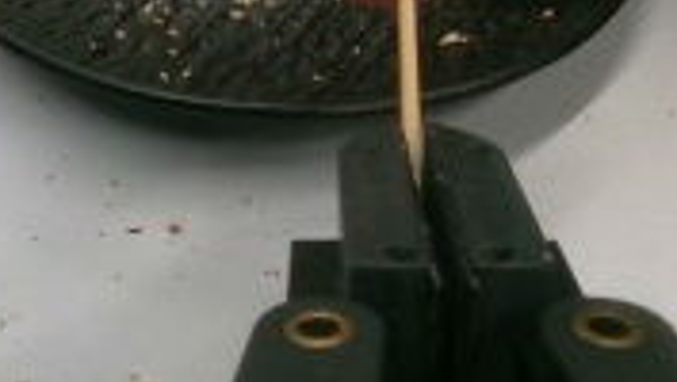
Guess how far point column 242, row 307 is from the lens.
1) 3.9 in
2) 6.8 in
2) 6.8 in
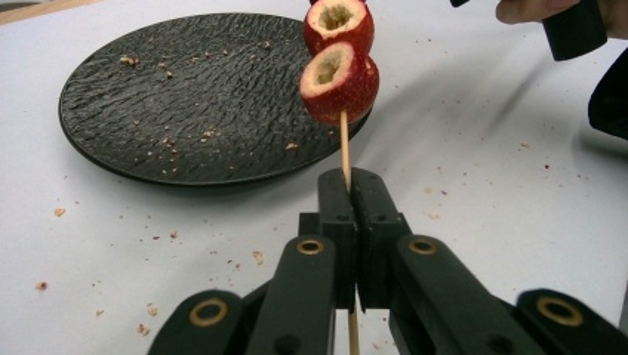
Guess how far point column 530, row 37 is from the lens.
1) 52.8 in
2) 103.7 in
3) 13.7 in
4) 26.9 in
3) 13.7 in
